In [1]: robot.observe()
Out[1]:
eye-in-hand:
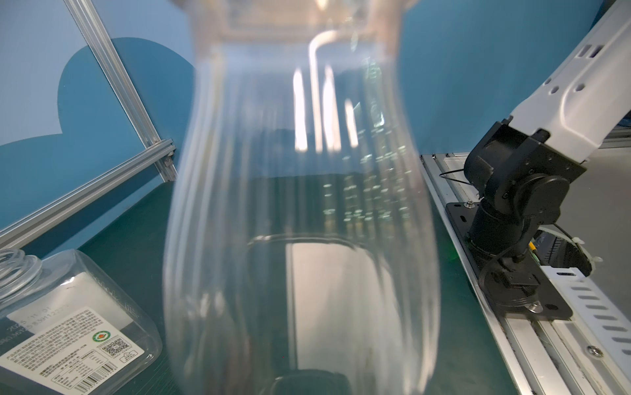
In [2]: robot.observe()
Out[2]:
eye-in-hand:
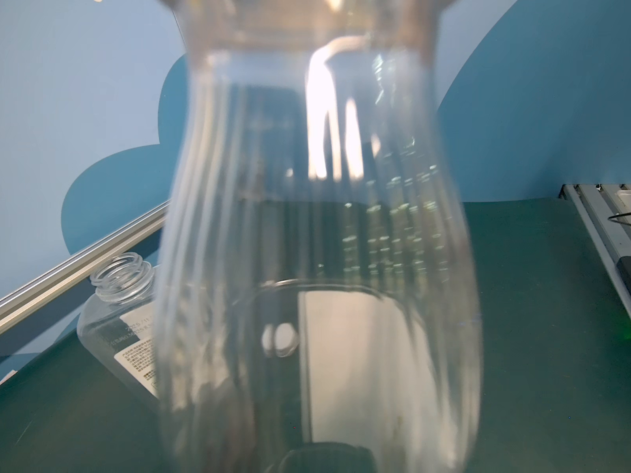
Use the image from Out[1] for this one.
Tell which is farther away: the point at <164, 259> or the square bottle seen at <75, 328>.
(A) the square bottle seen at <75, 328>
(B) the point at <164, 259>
B
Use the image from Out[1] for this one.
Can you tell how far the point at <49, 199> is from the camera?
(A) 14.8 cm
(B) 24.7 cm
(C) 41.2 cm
C
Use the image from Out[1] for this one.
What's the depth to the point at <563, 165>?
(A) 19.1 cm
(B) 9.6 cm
A
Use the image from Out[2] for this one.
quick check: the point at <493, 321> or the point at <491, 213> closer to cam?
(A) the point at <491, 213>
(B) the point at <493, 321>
B
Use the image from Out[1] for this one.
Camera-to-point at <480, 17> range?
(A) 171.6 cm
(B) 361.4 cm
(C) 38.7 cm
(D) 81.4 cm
C
